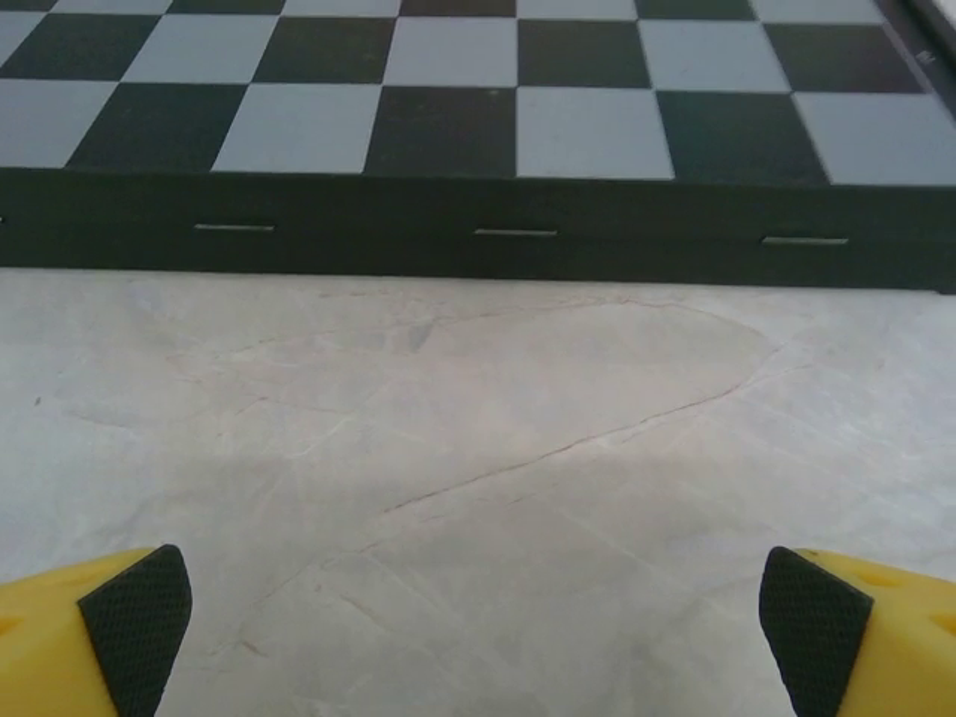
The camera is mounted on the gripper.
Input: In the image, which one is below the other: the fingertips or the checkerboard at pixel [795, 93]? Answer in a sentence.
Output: In the image, the fingertips are below the checkerboard at pixel [795, 93].
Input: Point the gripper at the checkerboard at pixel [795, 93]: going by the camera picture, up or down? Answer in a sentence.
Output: To aim directly at the checkerboard at pixel [795, 93], the end effector must shift, in its own camera frame, up.
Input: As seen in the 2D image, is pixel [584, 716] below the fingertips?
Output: Yes.
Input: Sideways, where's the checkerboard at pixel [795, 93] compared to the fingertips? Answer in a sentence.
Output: The left-right offset of the checkerboard at pixel [795, 93] with respect to the end effector is 9.4 cm right.
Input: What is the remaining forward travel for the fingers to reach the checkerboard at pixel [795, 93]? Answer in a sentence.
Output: Moving straight along its axis, the tool tip reaches the level of the checkerboard at pixel [795, 93] after 11.7 cm.
